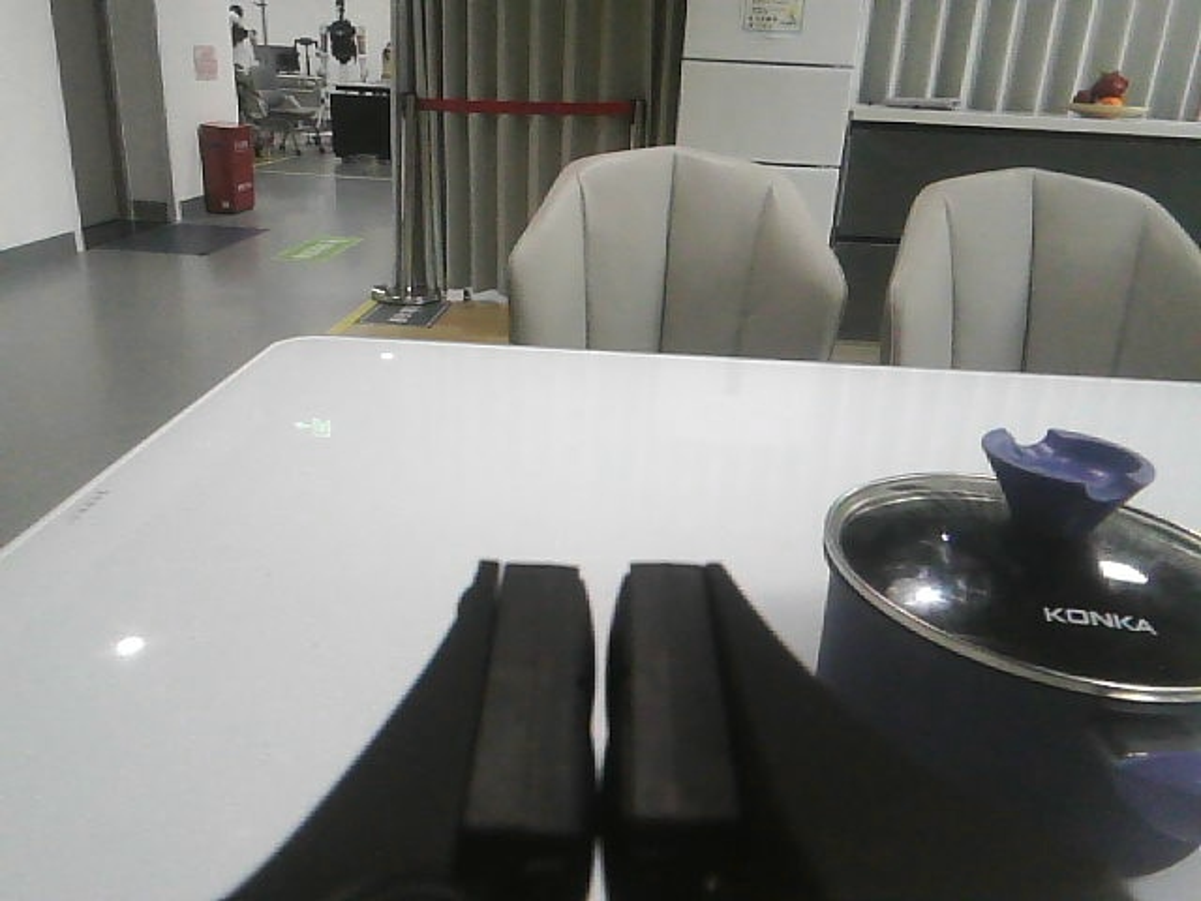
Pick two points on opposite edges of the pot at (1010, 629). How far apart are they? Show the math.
True span ≈ 13.9 cm
Edges: (1009, 436), (1009, 806)
Span in the image = 806 − 436 = 370 px
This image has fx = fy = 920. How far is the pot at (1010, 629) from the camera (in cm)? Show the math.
Distance = focal length × true span ÷ span in the image = 920 × 13.9 ÷ 370 = 34.6 cm
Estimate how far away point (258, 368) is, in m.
0.833
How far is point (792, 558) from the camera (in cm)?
55.4
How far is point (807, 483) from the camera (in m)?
0.662
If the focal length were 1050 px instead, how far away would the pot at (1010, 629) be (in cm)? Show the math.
Distance = focal length × true span ÷ span in the image = 1050 × 13.9 ÷ 370 = 39.4 cm
